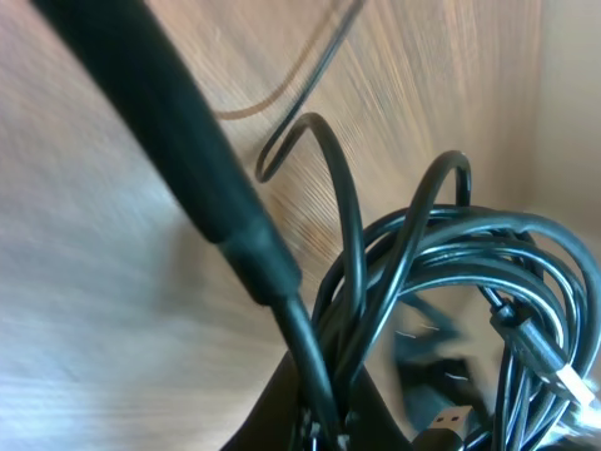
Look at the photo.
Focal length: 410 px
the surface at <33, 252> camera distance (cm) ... 16.2
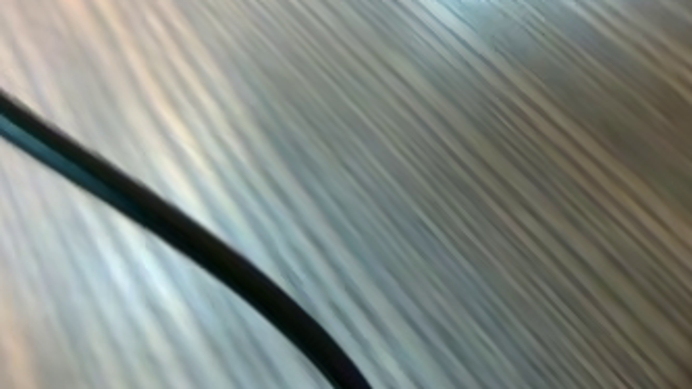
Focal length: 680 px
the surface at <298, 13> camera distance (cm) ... 15.6
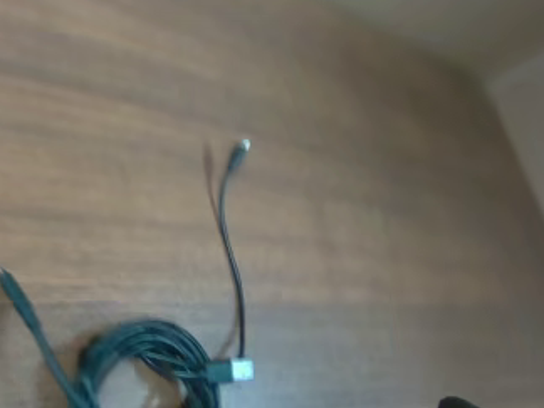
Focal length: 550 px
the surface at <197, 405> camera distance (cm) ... 31.4
